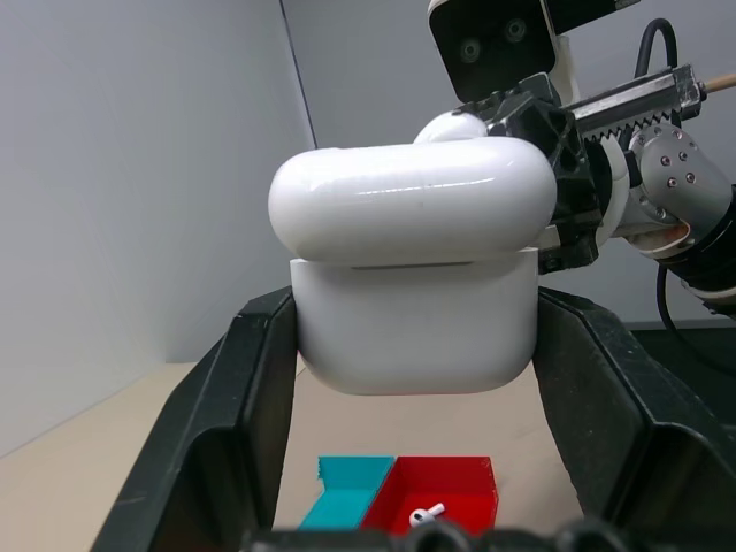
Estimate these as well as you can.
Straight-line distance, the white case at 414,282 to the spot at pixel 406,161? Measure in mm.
24 millimeters.

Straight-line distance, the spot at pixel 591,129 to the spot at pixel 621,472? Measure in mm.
104 millimeters.

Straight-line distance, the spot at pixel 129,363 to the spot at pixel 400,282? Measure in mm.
884 millimeters.

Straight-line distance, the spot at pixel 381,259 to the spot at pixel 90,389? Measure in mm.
849 millimeters.

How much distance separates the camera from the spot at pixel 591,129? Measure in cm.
13.2 centimeters.

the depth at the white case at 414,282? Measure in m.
0.086 meters.

